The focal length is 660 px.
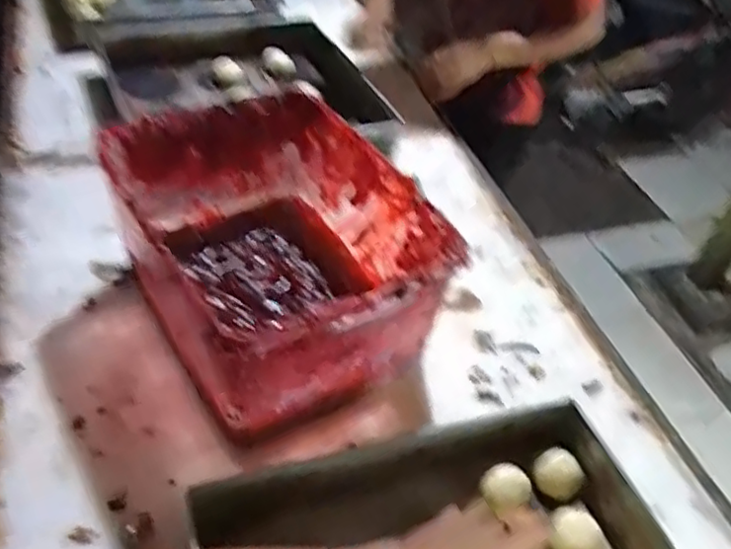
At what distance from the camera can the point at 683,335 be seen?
6.750ft

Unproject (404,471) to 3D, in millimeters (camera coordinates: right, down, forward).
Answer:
(41, 207, 690)

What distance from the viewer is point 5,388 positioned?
2.346 ft

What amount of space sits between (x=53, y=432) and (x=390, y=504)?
0.366 m

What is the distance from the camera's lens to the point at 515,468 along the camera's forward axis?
0.688 metres

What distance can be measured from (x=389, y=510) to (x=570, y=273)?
1.716m

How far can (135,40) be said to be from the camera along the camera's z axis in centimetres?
117.5

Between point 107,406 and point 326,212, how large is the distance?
1.193 ft

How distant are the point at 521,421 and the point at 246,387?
0.295 metres

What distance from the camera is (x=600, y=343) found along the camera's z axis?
881 mm

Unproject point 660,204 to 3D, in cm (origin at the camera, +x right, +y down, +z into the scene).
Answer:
(121.5, -28.7, 270.5)

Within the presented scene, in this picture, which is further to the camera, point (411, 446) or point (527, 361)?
point (527, 361)

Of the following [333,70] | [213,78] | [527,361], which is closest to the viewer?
[527,361]

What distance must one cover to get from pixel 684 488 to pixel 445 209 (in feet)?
1.656

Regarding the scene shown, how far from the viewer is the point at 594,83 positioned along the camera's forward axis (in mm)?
2709

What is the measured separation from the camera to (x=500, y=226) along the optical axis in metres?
1.060

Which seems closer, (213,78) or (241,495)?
(241,495)

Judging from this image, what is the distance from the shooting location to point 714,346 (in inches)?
79.12

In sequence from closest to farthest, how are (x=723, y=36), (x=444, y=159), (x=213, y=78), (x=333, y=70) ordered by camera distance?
(x=444, y=159)
(x=213, y=78)
(x=333, y=70)
(x=723, y=36)

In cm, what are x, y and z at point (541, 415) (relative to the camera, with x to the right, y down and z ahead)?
(18.9, 15.1, 70.3)

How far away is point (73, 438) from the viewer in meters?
0.696

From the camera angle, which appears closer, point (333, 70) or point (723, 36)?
point (333, 70)

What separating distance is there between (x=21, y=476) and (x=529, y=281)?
2.192ft
